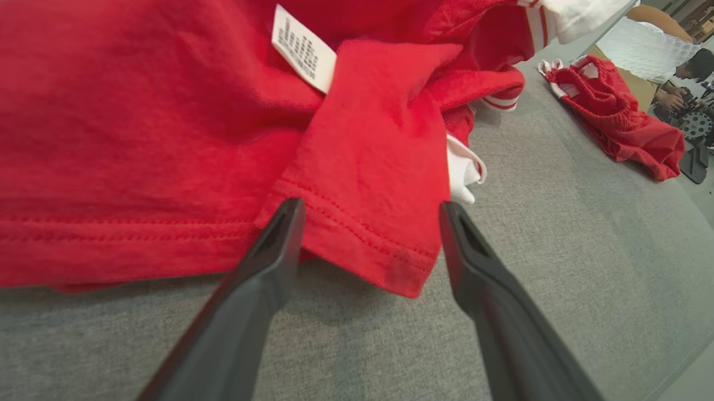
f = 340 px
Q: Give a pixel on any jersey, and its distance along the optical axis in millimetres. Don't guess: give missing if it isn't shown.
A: (618, 122), 309 millimetres
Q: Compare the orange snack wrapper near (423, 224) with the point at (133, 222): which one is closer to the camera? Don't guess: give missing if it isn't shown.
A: missing
